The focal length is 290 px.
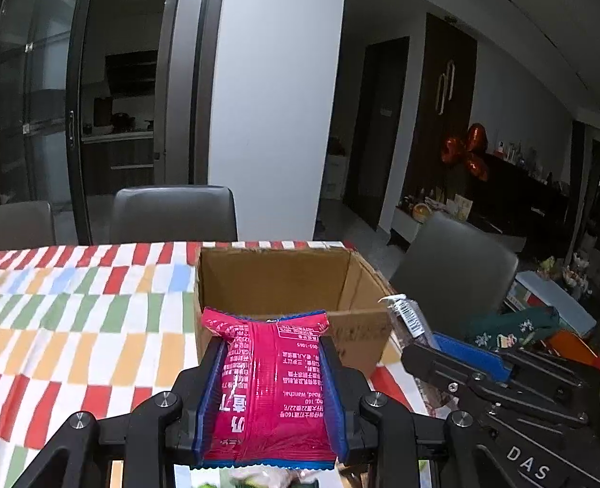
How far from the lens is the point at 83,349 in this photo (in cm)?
33.9

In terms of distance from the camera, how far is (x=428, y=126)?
2311 millimetres

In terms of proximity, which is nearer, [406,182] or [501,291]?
[501,291]

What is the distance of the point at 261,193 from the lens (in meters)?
1.49

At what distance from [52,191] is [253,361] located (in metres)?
1.82

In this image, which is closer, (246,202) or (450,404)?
(450,404)

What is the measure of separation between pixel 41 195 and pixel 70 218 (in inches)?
9.54

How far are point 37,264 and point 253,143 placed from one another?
1.09 metres

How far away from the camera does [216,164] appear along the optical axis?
4.436 ft

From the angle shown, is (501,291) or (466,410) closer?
(466,410)

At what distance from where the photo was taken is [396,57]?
8.088ft

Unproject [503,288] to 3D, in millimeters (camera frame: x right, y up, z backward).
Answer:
(567, -106, -666)

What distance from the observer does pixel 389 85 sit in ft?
8.77

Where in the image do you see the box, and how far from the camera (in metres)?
(292, 280), 0.433 metres

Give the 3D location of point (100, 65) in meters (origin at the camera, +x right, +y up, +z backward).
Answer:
(-2.186, 2.143, -2.327)

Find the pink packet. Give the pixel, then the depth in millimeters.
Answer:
(270, 389), 88 millimeters

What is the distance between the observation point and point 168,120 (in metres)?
1.39

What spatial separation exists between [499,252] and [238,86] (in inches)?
48.66

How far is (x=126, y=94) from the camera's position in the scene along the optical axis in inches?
106.80
